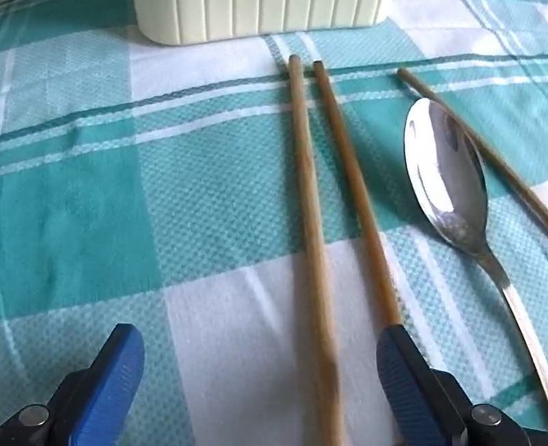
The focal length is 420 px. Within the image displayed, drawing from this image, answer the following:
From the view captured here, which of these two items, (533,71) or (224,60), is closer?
(224,60)

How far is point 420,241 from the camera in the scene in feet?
0.531

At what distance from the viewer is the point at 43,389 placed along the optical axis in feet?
0.392

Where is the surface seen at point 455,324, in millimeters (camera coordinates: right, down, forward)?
(68, 38, 144)

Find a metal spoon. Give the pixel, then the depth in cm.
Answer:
(450, 188), 16.0 cm

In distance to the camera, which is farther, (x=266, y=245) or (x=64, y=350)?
(x=266, y=245)

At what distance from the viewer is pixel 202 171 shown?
17.3 centimetres

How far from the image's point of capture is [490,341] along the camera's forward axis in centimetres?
14.0

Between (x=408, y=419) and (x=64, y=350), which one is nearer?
(x=408, y=419)

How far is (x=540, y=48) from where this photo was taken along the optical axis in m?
0.262

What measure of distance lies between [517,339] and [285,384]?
0.093 m

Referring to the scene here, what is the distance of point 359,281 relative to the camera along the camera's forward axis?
0.150m

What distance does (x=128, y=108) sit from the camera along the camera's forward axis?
0.189m

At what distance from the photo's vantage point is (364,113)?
197mm

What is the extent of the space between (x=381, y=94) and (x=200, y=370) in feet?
0.524

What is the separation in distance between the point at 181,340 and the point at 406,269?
0.086 m

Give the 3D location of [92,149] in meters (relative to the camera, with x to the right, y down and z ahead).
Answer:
(-0.081, -0.033, 0.175)

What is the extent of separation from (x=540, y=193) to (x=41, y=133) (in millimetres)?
249
